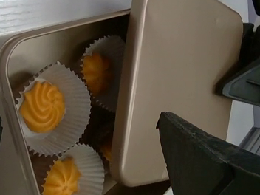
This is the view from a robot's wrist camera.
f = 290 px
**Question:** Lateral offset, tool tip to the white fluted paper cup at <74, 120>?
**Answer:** Measured left/right from the fingertips, the white fluted paper cup at <74, 120> sits 8 millimetres to the left.

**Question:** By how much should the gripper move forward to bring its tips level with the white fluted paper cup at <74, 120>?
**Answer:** The forward offset of the white fluted paper cup at <74, 120> from the gripper's fingertips along the gripper's axis is 53 millimetres.

